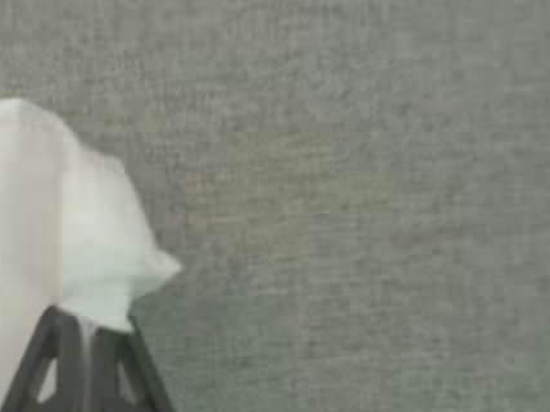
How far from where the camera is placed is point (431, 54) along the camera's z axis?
4.96 inches

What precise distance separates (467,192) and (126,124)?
60 millimetres

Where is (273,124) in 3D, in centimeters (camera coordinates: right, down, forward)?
(-0.1, -1.4, 11.9)

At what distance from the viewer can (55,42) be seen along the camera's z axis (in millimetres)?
112

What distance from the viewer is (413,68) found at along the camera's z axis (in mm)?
125

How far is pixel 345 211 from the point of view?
0.119 m

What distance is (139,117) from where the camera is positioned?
0.372 ft

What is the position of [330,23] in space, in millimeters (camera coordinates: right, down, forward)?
(9, -32, 123)

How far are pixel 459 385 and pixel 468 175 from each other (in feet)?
0.119

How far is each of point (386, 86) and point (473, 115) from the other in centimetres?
1.6

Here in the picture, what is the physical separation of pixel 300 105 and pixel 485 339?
0.168 ft

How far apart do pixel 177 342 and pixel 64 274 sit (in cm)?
2.6

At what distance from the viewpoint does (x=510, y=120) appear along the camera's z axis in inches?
5.02

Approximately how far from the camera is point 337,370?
11.7cm

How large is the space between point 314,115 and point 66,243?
0.050m

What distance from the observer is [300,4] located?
0.122m

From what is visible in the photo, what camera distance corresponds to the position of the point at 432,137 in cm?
12.4

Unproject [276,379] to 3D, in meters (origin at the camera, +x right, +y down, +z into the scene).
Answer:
(0.000, 0.030, 0.114)
